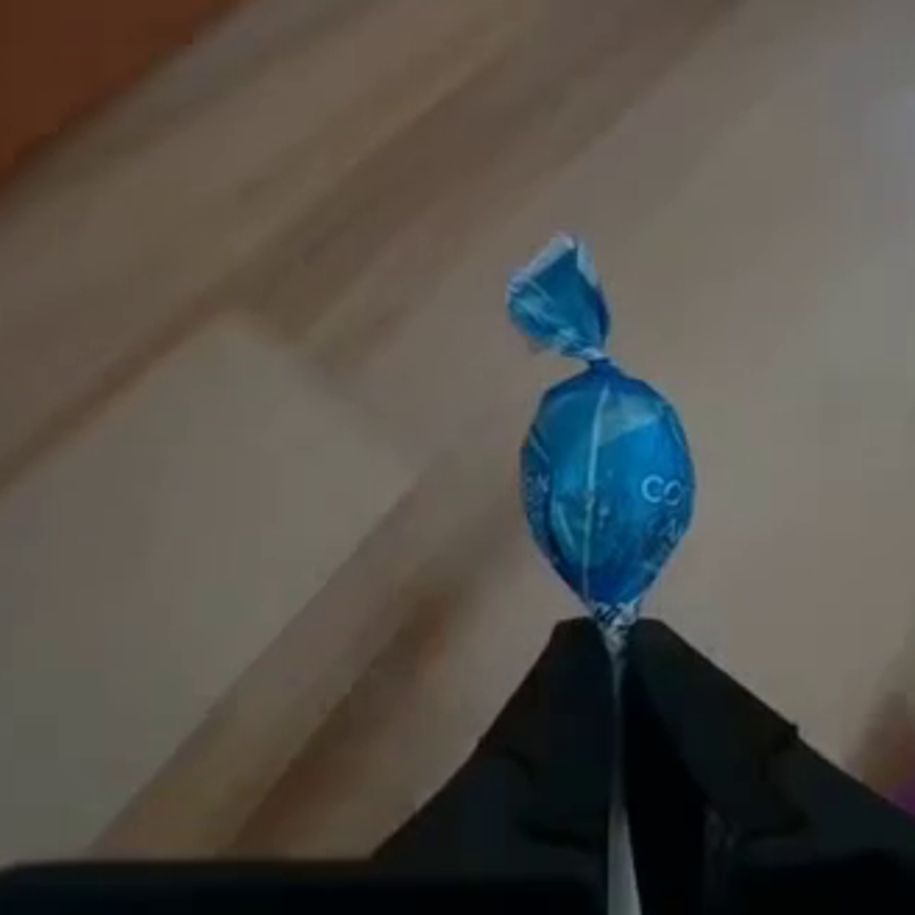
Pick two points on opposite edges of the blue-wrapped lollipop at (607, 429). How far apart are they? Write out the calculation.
Physical size ~ 1.8 cm
Endpoints: (522, 451), (673, 413)
Size in the image = sqrt((673 - 522)**2 + (451 - 413)**2) = 156 px
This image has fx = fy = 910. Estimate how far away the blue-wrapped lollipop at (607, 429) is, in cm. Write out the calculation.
Distance = focal length * physical size / size in the image = 910 * 1.8 / 156 = 10.5 cm
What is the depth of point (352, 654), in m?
0.136
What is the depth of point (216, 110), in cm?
15.2
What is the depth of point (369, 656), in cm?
13.6
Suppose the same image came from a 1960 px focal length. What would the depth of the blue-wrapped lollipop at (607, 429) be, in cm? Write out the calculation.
Distance = focal length * physical size / size in the image = 1960 * 1.8 / 156 = 22.6 cm
